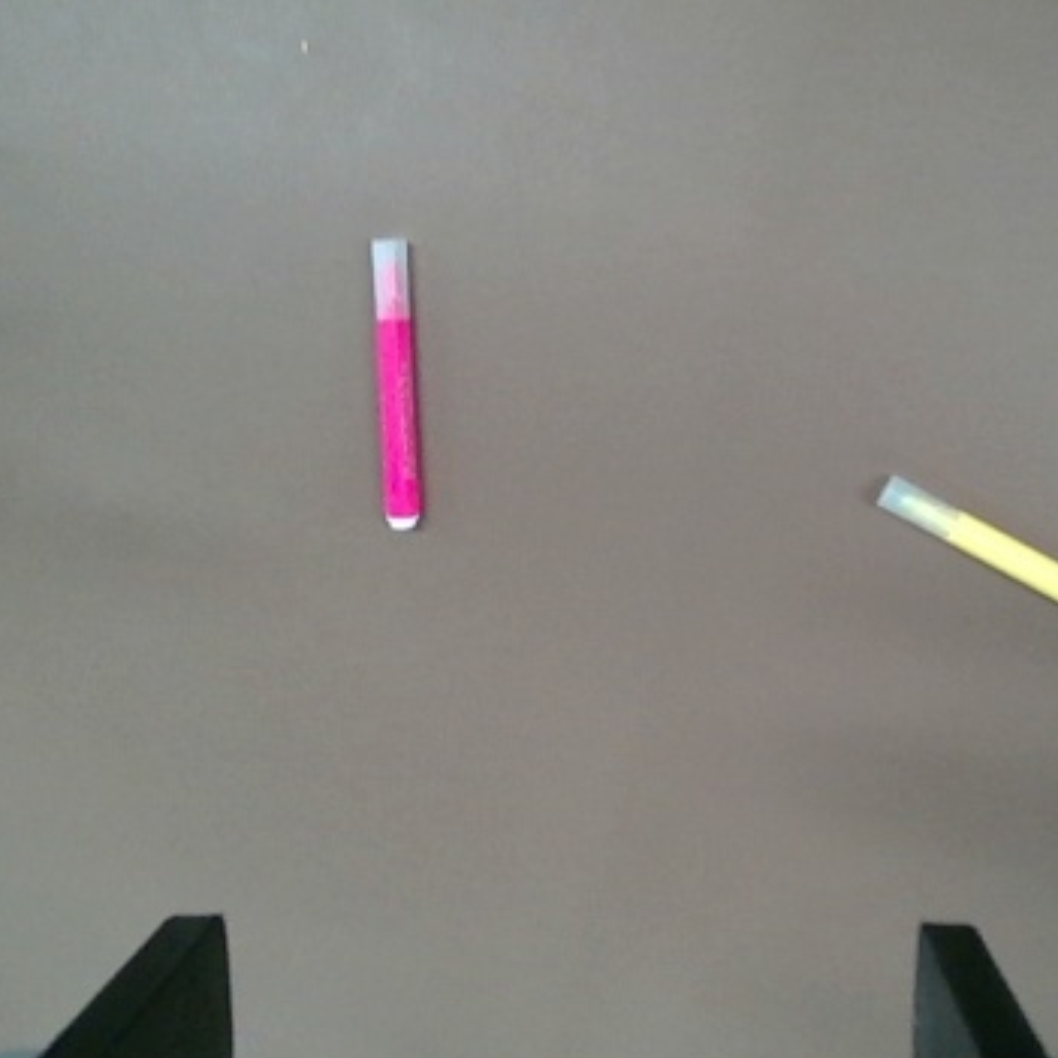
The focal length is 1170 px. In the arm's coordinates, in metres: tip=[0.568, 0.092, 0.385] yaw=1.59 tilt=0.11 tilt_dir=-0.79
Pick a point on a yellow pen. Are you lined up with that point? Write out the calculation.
Yellow pen: pixel (902, 498)
Spot straight below the gripper: (700, 494)
Gap right in the picture ≈ 0.093 m
Gap up in the picture ≈ -0.003 m
Picture right, in the arm's axes = (cos(yaw), sin(yaw)) = (cos(1.59), sin(1.59)) = (-0.019, 1.000)
Picture up, in the arm's axes = (-sin(yaw), cos(yaw)) = (-1.000, -0.019)
Move = gap right × picture right + gap up × picture up = 0.093 × (-0.019, 1.000) + (-0.003) × (-1.000, -0.019) = (0.001, 0.093) m
New position = tip + move = (0.568, 0.092) + (0.001, 0.093) = (0.569, 0.185) m
Length of the move = √(0.001² + 0.093²) = 0.093 m
Lined up (within 0.02 m)? 0.093 ≥ 0.02, so no
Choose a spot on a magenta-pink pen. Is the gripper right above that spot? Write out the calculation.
Magenta-pink pen: pixel (393, 251)
Spot straight below the gripper: (700, 494)
Gap right in the picture ≈ -0.136 m
Gap up in the picture ≈ 0.112 m
Picture right, in the arm's axes = (cos(yaw), sin(yaw)) = (cos(1.59), sin(1.59)) = (-0.019, 1.000)
Picture up, in the arm's axes = (-sin(yaw), cos(yaw)) = (-1.000, -0.019)
Move = gap right × picture right + gap up × picture up = -0.136 × (-0.019, 1.000) + 0.112 × (-1.000, -0.019) = (-0.109, -0.138) m
New position = tip + move = (0.568, 0.092) + (-0.109, -0.138) = (0.459, -0.046) m
Length of the move = √((-0.109)² + (-0.138)²) = 0.176 m
Lined up (within 0.02 m)? 0.176 ≥ 0.02, so no
